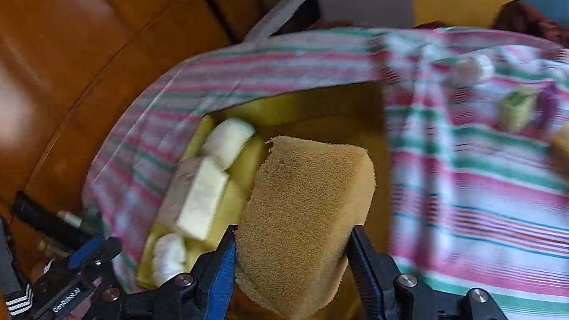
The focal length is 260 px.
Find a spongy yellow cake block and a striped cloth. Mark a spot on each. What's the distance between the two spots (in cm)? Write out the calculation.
Spongy yellow cake block: pixel (312, 189), depth: about 11.5 cm
Striped cloth: pixel (483, 214), depth: about 19.6 cm
Offset in the image plane: about 18.0 cm
Depth offset = 19.6 - 11.5 = 8.1 cm
Straight-line distance = sqrt(offset in the image plane^2 + depth offset^2) = sqrt(18.0^2 + 8.1^2) = 19.7 cm
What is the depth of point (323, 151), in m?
0.12
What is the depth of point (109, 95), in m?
0.73
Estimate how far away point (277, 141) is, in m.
0.14
